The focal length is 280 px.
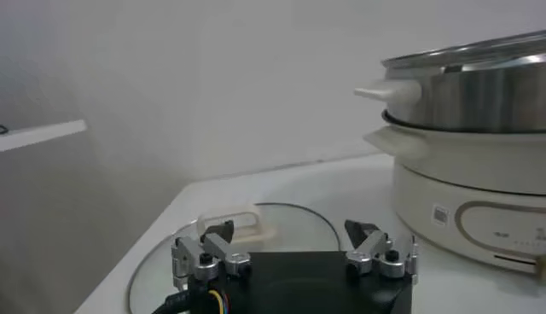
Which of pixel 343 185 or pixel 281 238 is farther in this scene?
pixel 343 185

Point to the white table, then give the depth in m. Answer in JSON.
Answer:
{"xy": [342, 184], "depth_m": 0.550}

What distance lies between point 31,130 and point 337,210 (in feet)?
1.599

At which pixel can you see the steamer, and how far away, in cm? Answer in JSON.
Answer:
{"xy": [465, 128], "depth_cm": 25.2}

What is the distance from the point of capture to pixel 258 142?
69.1cm

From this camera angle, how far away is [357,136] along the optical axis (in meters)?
0.675

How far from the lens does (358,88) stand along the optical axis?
0.354 meters

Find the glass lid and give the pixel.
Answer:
[294,223]

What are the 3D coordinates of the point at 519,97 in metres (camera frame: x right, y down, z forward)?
(0.192, -0.049, 0.218)

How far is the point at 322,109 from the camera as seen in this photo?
657 mm

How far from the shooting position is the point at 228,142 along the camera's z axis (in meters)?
0.695

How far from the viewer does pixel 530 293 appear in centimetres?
25.3

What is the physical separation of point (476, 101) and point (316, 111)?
43.1cm

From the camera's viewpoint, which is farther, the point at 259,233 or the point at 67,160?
the point at 67,160

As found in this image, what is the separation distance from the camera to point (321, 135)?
2.224 ft

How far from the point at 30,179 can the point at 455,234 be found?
96.2 centimetres

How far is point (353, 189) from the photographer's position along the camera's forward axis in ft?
1.708

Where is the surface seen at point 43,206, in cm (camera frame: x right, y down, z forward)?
(-64.8, 13.1, 77.2)

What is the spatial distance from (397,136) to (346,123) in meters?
0.351

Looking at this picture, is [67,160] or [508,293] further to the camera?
[67,160]
